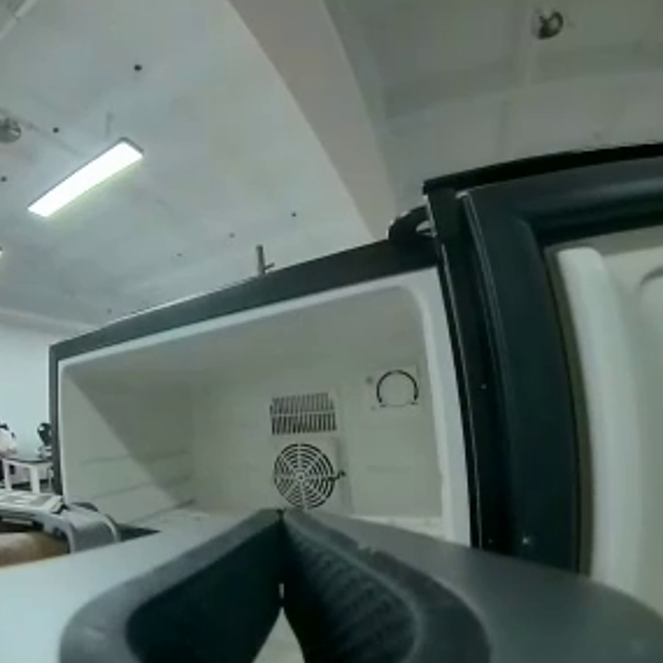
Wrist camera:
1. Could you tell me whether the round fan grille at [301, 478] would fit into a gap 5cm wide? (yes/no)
No.
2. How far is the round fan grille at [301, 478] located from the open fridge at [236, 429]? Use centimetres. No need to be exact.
11cm.
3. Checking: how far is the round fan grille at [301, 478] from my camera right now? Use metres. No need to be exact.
0.40m.
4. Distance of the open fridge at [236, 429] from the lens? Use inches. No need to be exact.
18in.
